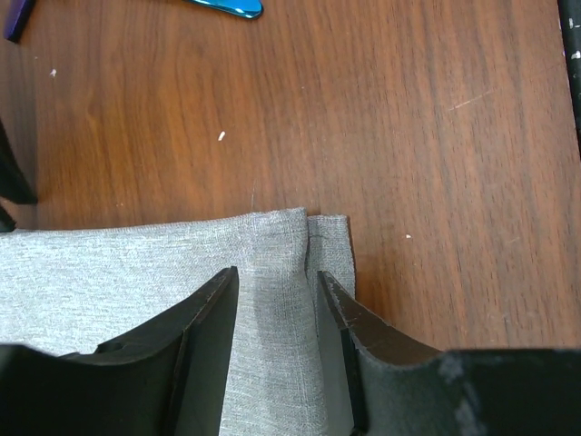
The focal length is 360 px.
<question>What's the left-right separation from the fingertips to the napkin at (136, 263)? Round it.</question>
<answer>Left 0.07 meters.</answer>
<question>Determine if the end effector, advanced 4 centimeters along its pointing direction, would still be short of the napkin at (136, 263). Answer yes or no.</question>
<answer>No.</answer>
